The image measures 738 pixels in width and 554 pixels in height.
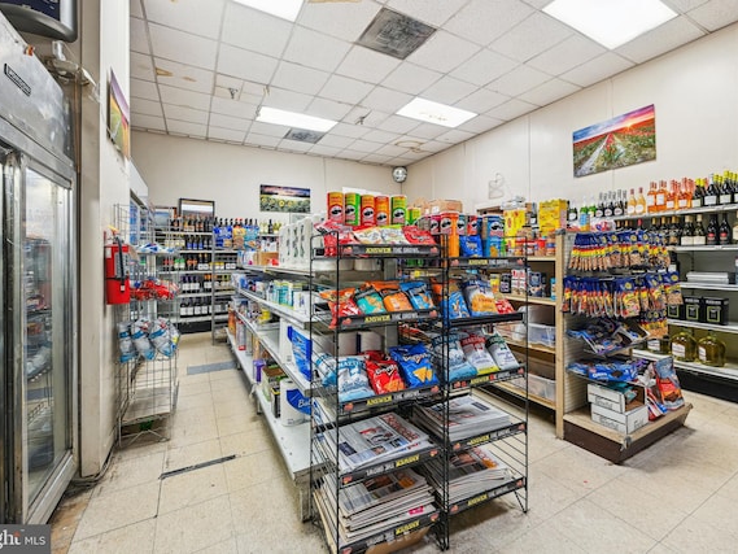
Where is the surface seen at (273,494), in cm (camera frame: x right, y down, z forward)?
(-57, 130, 213)

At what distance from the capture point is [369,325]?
1.56 metres

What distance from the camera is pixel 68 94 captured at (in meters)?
2.11

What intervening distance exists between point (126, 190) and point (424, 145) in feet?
19.5

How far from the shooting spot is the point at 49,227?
2006 mm

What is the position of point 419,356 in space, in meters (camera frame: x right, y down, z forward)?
(0.25, 0.39, 1.72)

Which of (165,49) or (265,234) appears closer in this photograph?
(165,49)

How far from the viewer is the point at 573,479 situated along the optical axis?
7.20 feet

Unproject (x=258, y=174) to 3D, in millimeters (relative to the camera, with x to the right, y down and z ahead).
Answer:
(-2398, -2240, 7796)

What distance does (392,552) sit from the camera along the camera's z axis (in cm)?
169

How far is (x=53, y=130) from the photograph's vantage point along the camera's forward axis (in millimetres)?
1899

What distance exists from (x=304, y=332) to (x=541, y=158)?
211 inches

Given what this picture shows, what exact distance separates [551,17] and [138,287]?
4649 mm

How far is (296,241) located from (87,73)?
154 cm

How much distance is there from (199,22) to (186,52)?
2.12 feet

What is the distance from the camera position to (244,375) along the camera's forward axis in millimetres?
4354

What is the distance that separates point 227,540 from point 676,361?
180 inches

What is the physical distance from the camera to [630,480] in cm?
218

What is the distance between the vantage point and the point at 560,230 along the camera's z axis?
2687 mm

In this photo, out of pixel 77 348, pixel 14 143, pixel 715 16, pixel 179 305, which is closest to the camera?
pixel 14 143

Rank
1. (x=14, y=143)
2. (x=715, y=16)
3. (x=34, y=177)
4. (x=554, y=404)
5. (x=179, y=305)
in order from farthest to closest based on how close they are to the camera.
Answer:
(x=179, y=305) > (x=715, y=16) > (x=554, y=404) > (x=34, y=177) > (x=14, y=143)

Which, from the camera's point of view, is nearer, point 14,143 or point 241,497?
point 14,143

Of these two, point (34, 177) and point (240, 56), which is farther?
point (240, 56)
